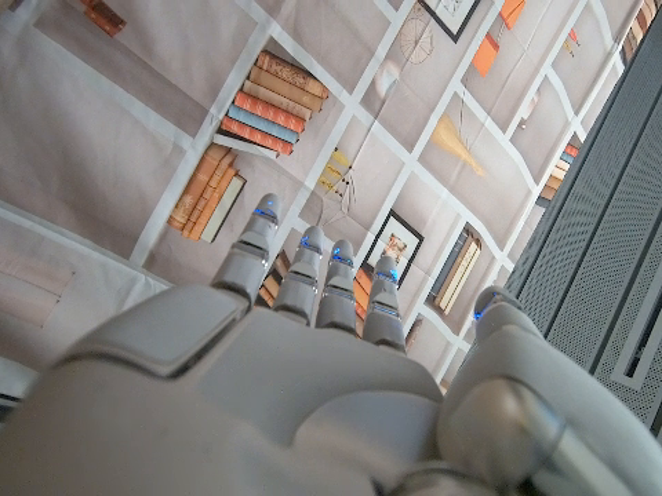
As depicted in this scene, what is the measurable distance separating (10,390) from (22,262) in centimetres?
15.7

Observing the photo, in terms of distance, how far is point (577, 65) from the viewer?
2.112 feet

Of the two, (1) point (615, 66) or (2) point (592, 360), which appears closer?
(1) point (615, 66)

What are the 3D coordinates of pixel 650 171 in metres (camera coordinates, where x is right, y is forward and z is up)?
(1.352, 1.197, 0.300)

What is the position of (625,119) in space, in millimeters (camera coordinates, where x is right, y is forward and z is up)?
(1454, 1413, 588)

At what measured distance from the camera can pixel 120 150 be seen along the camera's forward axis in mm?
427

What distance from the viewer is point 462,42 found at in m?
0.554

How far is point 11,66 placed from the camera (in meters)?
0.386

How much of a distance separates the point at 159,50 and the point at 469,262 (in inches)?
24.46

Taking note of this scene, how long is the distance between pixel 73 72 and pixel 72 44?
0.028 meters

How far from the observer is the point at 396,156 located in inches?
21.59

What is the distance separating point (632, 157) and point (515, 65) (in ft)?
3.976

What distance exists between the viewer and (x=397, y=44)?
1.705 ft

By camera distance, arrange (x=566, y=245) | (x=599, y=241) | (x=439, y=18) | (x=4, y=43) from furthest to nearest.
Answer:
(x=566, y=245), (x=599, y=241), (x=439, y=18), (x=4, y=43)

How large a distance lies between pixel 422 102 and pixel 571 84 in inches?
15.44

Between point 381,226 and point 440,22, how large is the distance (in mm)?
345

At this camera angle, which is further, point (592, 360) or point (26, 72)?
point (592, 360)

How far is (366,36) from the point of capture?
0.502 meters

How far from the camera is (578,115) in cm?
66.8

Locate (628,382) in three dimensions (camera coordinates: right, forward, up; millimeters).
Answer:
(980, 917, -410)

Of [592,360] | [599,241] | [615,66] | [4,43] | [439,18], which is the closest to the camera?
[4,43]

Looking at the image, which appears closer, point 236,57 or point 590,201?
point 236,57

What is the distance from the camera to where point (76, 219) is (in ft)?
1.389
